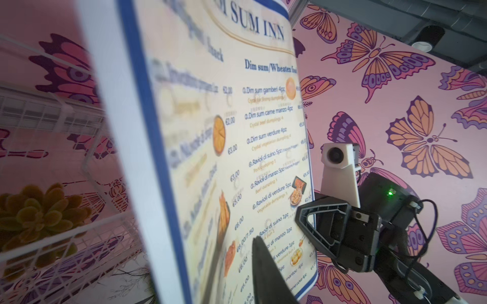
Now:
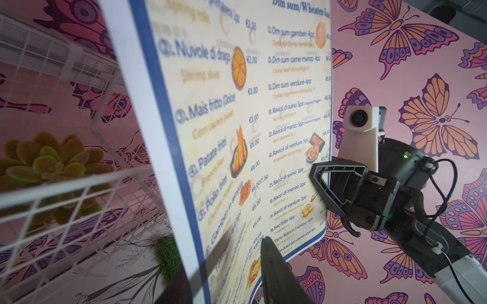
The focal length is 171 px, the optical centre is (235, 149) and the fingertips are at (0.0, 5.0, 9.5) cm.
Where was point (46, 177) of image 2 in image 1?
[26, 225]
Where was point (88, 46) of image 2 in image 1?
[81, 99]
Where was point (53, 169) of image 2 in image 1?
[33, 218]
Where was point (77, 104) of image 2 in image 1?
[72, 146]
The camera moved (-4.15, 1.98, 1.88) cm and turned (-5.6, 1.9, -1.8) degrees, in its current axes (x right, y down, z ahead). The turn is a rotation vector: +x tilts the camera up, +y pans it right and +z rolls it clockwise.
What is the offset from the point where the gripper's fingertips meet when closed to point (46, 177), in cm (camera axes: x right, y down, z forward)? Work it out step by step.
In image 1: (26, 225)
Lens distortion: small
Corrected for the turn = (26, 225) rotated by (5.6, -1.9, 1.8) degrees = (17, 202)
Disparity in x = 17 − 46 = -29 px
Pixels from centre = 17 − 235 = -218 px
Depth = (focal length × move right − pixels from centre × move ahead) / disparity = (171 × (-4.15) − (-218) × 1.88) / (-29) = (-709.65 − (-409.84)) / (-29) = -299.81 / (-29) = 10.3 cm
Right of the camera = (x − centre x) × depth / focal length = (46 − 235) × 10.3 / 171 = -11.4 cm
Down from the camera = (y − centre y) × depth / focal length = (177 − 149) × 10.3 / 171 = 1.7 cm
From the fingertips = (right, down, depth) − fingertips = (-11.4, 1.7, 10.3) − (0.0, 5.0, 9.5) = (-11.4, -3.3, 0.8) cm
If I closed now, would that point be between the fingertips? no
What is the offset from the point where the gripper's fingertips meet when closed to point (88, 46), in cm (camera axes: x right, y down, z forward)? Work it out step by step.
In image 1: (81, 99)
Lens distortion: small, but non-square pixels can throw off triangulation
Depth by eye ≈ 19.6 cm
Right of the camera ≈ -16.9 cm
Down from the camera ≈ -11.1 cm
From the fingertips = (right, down, depth) − fingertips = (-16.9, -11.1, 19.6) − (0.0, 5.0, 9.5) = (-16.9, -16.1, 10.1) cm
If I closed now, would that point be between the fingertips? no
